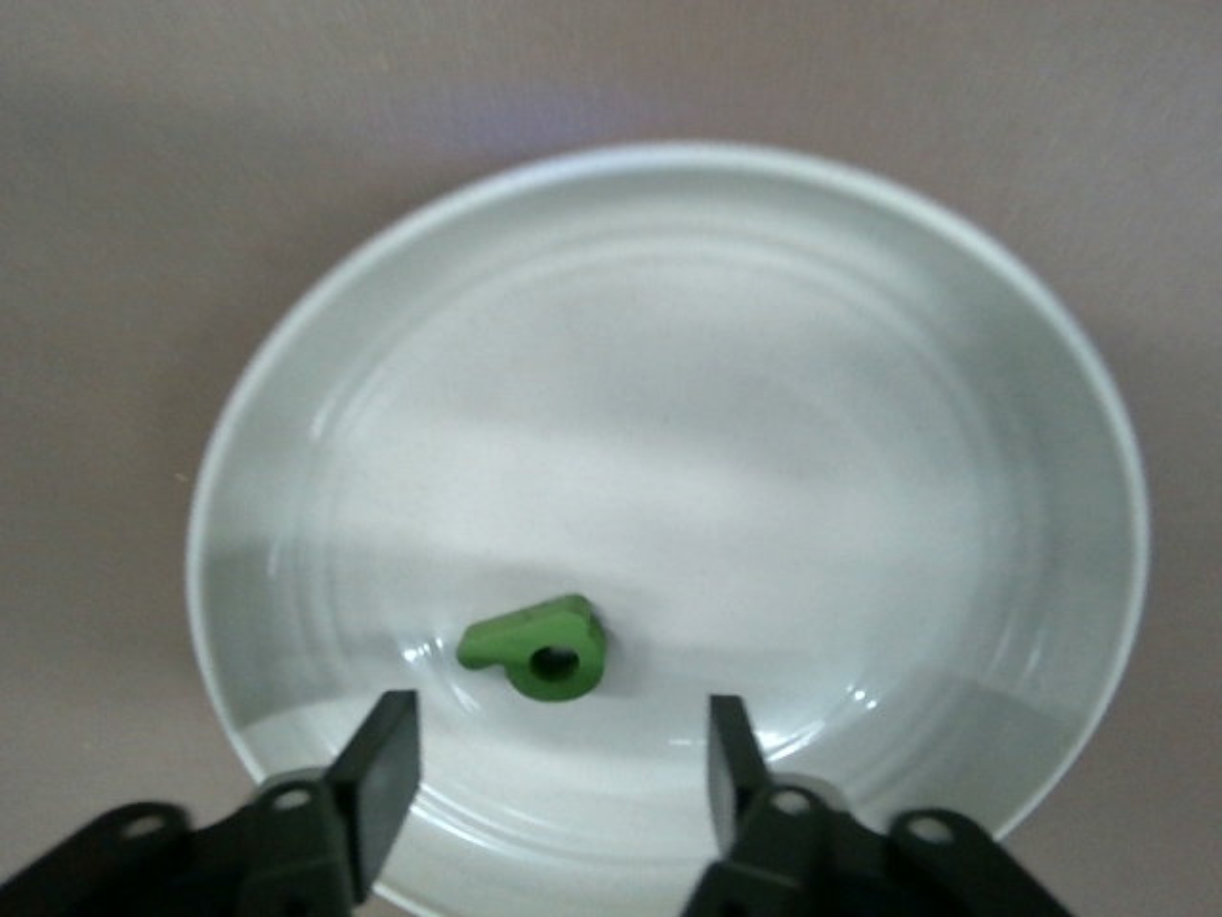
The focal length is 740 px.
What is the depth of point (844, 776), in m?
0.195
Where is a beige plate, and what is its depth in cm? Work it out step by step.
Location: (669, 363)
Opposite edges: (194, 639), (1125, 414)
Apparent span = √((1125 − 194)² + (639 − 414)²) = 958 px
Real span ≈ 18.8 cm
Depth = focal length × real span / apparent span = 740 × 18.8 / 958 = 14.5 cm
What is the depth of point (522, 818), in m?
0.198
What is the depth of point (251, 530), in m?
0.151
